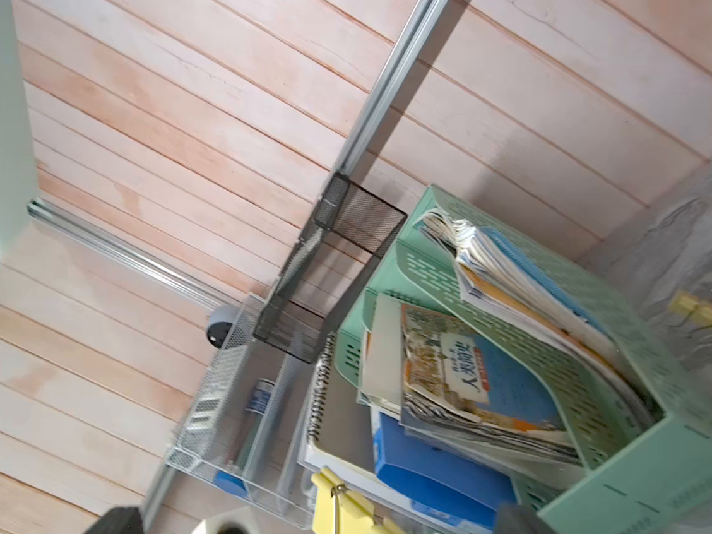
(1) If the camera panned right, would the file organizer @ x=654, y=472's distance from the centre of the view grow?
Solution: No.
(2) To get the file organizer @ x=654, y=472 more centred, should the arm rotate the camera a bit right?
Solution: Yes.
